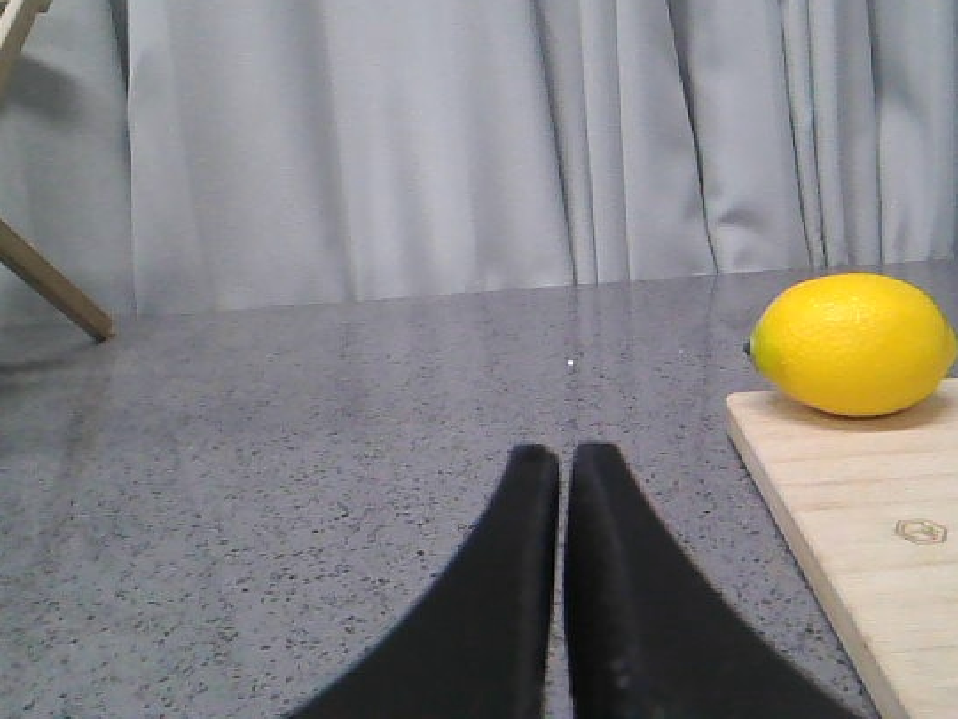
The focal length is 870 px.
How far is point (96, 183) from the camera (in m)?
0.715
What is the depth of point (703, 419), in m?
0.461
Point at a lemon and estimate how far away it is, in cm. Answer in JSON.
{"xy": [857, 345], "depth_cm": 37.8}
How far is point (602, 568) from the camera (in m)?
0.085
